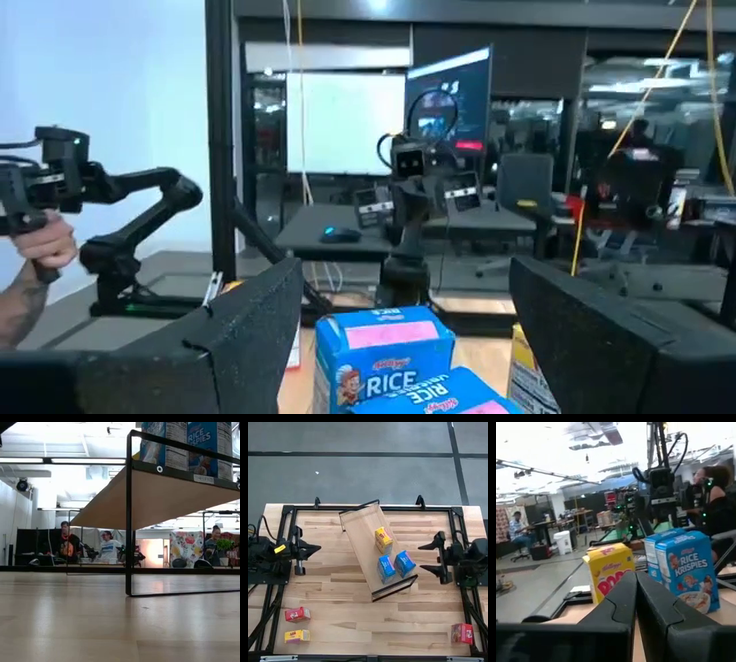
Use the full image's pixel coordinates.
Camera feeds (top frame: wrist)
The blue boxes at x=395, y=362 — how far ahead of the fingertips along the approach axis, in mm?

71 mm

